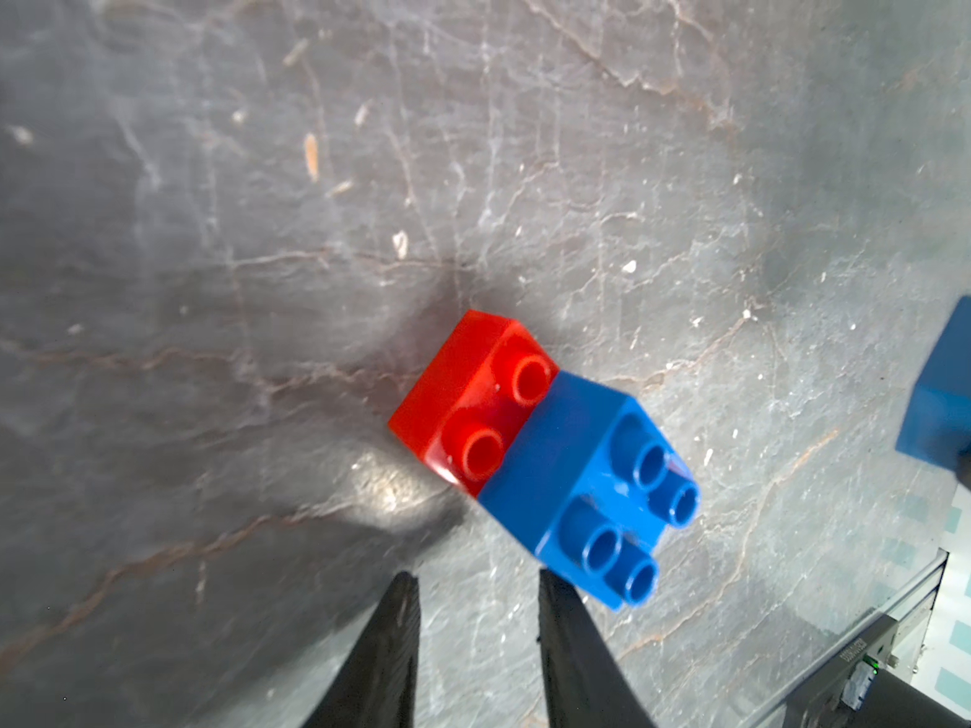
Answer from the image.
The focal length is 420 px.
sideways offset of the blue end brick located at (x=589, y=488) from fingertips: 0.9 in to the right.
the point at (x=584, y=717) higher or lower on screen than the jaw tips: Lower.
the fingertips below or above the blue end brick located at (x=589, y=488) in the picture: Below.
